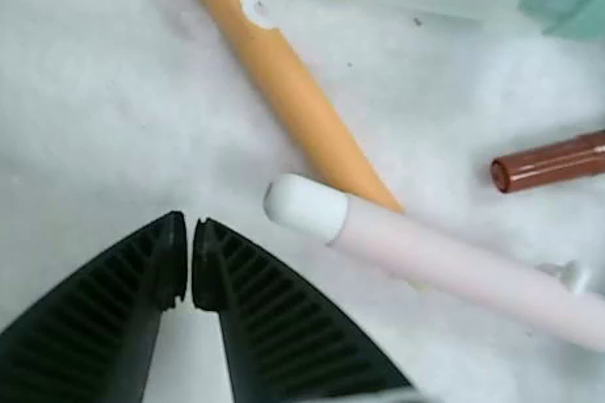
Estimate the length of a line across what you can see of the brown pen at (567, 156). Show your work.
Physical span ≈ 1.0 cm
Edges: (563, 141), (573, 179)
Span in the image = √((573 − 563)² + (179 − 141)²) = 39 px
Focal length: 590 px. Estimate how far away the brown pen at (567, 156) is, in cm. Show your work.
Depth = focal length × physical span / span in the image = 590 × 1.0 / 39 = 15.1 cm
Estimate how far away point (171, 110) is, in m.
0.161
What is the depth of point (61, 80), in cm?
16.0
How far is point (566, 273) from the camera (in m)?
0.146
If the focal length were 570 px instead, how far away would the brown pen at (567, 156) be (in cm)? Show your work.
Depth = focal length × physical span / span in the image = 570 × 1.0 / 39 = 14.6 cm
